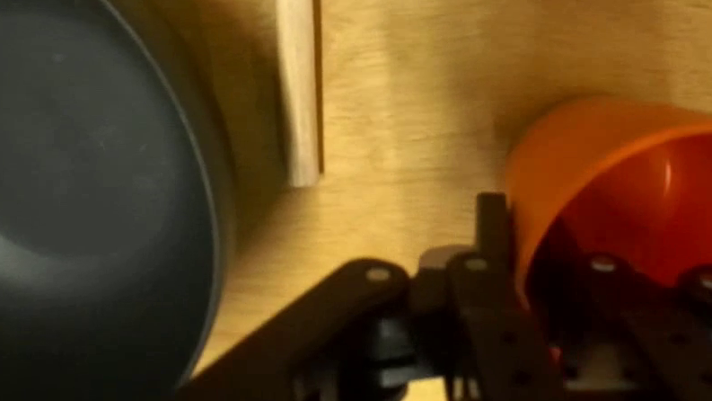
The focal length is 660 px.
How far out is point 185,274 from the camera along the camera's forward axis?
0.760 ft

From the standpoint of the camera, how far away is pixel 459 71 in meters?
0.209

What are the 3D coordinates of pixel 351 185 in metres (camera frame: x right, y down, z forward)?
(-0.001, -0.005, 0.231)

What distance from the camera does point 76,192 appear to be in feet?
0.819

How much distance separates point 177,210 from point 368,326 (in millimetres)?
147

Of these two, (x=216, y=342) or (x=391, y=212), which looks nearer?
(x=391, y=212)

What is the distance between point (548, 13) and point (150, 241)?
0.532ft

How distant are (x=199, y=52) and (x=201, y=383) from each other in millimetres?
151

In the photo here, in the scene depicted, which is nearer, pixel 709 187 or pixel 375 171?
pixel 709 187

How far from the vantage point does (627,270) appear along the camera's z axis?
125 mm

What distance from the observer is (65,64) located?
232 millimetres

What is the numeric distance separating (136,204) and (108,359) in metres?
0.055

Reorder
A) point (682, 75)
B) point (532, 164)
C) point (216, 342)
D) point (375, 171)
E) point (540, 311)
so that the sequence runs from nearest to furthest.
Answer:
point (540, 311) < point (532, 164) < point (682, 75) < point (375, 171) < point (216, 342)

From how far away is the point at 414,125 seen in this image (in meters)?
0.219

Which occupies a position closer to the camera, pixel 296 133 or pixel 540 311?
pixel 540 311

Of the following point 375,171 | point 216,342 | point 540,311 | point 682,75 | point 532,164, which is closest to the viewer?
point 540,311

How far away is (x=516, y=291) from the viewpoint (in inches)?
4.56

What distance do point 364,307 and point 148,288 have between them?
153mm

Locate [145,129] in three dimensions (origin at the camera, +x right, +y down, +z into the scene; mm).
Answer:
(-74, -25, 235)

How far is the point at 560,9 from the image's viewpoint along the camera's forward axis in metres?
0.196

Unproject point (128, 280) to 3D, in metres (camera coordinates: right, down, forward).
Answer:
(-0.084, 0.029, 0.252)

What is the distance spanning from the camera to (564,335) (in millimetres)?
131

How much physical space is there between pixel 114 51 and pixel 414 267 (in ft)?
0.419
